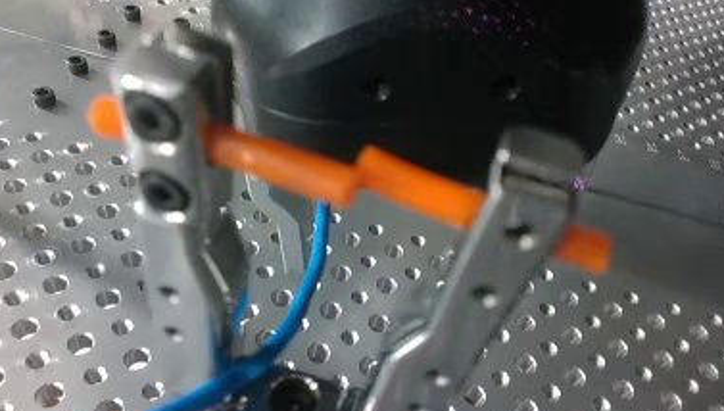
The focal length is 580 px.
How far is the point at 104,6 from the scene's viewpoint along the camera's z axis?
0.35 meters

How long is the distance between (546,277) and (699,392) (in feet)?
0.25

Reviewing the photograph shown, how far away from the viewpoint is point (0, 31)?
1.037 ft

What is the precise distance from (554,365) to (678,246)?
113mm

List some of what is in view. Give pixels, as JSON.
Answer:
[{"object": "orange plastic bar", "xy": [335, 177]}, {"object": "smooth black housing", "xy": [431, 66]}]

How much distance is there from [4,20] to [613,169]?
1.138ft

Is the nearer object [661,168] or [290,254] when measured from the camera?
[290,254]

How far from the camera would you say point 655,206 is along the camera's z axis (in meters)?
0.32

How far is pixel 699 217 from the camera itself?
31.4 cm

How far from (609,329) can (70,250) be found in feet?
0.73

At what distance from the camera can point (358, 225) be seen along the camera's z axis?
0.27 metres

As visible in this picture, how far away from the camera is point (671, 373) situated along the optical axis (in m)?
0.24

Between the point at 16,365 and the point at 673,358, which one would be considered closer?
the point at 16,365

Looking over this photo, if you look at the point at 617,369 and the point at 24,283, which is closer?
the point at 24,283

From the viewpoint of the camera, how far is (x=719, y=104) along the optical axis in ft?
1.33

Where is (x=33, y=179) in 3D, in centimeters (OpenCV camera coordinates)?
(-13.8, -1.1, 24.8)

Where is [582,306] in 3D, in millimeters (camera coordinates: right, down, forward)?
(97, 44, 256)

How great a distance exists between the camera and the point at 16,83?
0.29m
